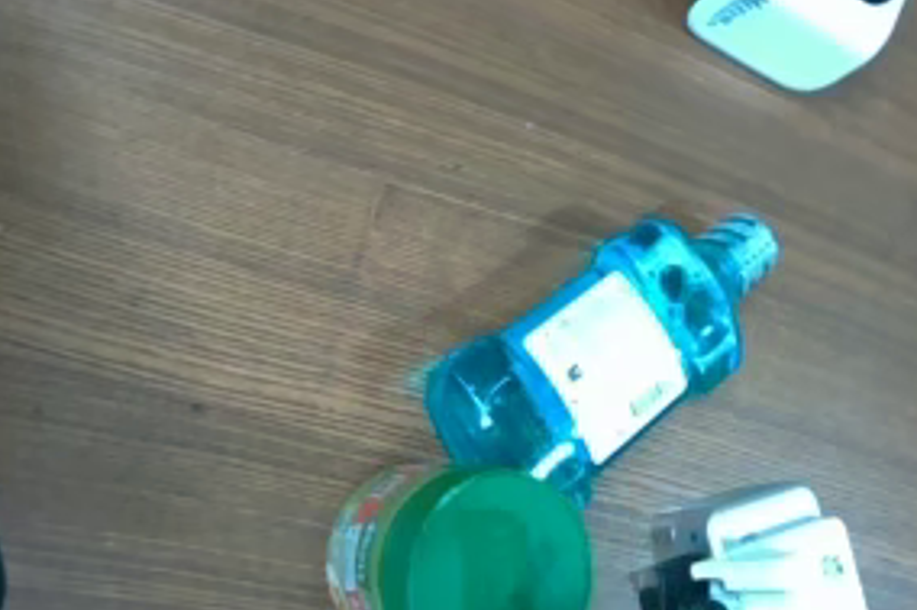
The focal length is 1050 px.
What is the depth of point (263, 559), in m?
0.374
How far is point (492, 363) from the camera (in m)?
0.401
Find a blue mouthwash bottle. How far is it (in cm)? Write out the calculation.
Pixel: (550, 388)
Edges: (562, 288), (669, 409)
Span in the image = √((669 - 562)² + (409 - 288)²) = 162 px
True span ≈ 6.7 cm
Depth = focal length × true span / span in the image = 1050 × 6.7 / 162 = 43.4 cm
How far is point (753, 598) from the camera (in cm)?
24.9
